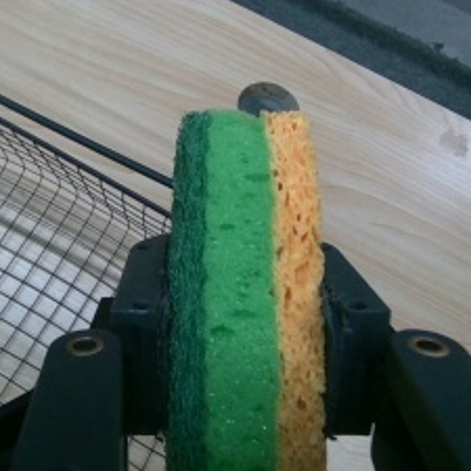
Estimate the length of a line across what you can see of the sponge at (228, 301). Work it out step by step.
Real size ≈ 2.5 cm
Edges: (172, 301), (319, 301)
Apparent size = 319 - 172 = 147 px
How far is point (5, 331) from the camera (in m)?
0.267
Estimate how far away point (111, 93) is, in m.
0.337
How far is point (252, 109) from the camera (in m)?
0.350
